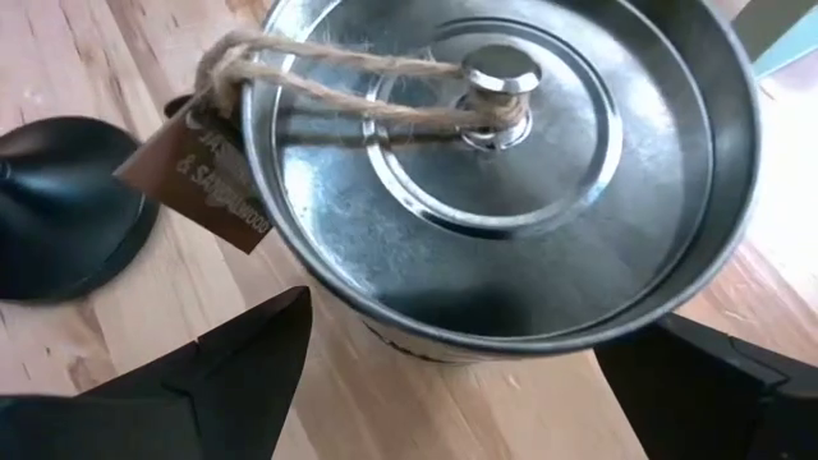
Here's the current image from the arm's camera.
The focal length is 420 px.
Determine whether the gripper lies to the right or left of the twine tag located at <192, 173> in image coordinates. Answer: Right.
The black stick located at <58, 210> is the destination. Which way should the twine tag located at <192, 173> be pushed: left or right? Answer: Left.
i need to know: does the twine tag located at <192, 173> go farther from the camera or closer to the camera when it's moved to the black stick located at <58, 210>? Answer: Farther.
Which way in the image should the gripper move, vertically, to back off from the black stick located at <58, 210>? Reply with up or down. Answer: Down.
